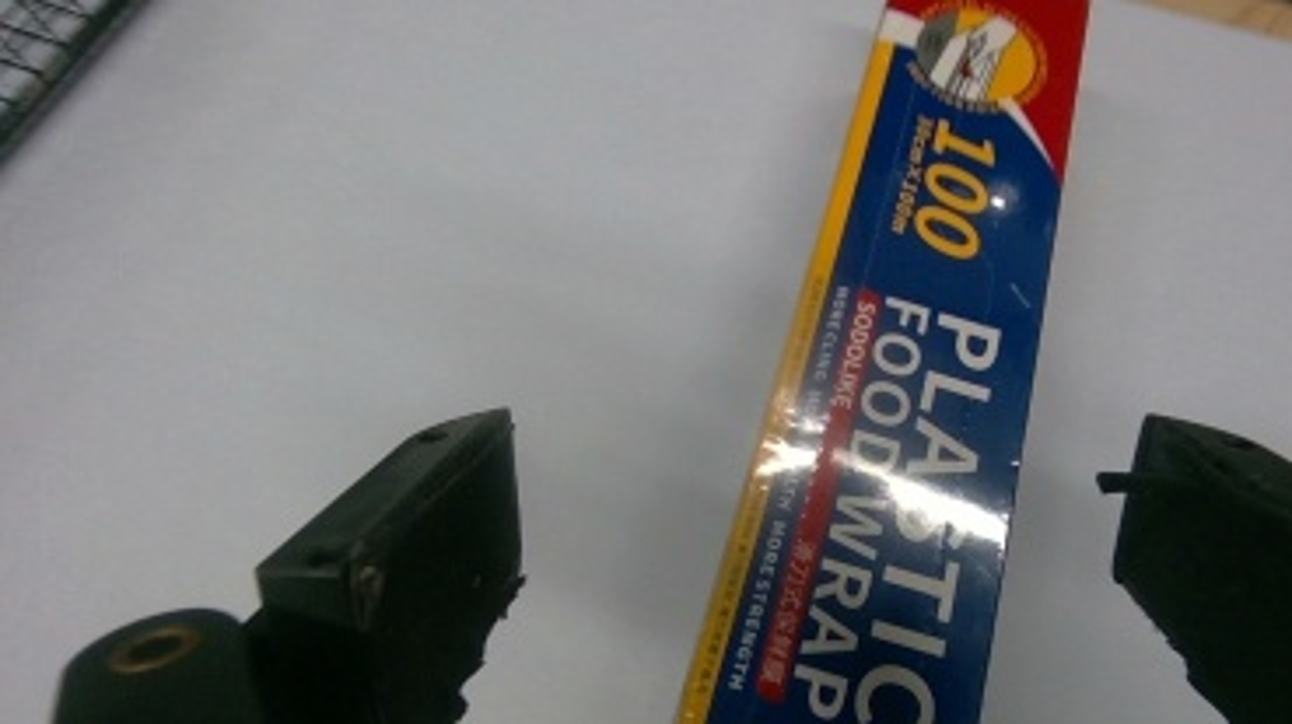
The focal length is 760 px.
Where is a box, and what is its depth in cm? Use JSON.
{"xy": [828, 722], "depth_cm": 13.1}
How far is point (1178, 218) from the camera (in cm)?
23.8
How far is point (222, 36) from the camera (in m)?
0.25
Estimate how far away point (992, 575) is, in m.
0.14
